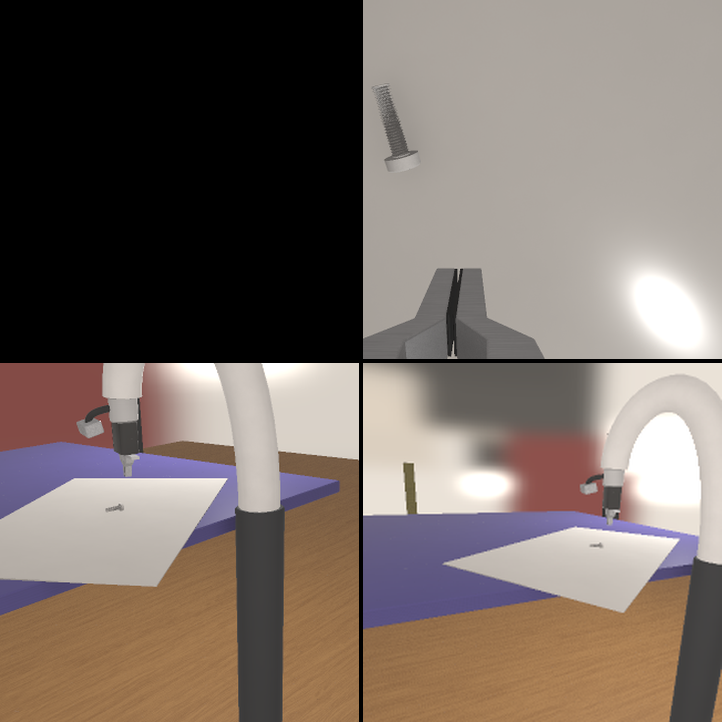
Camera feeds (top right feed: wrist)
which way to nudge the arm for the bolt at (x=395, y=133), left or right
left
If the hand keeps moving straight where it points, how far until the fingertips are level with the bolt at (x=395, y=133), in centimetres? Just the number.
5.1
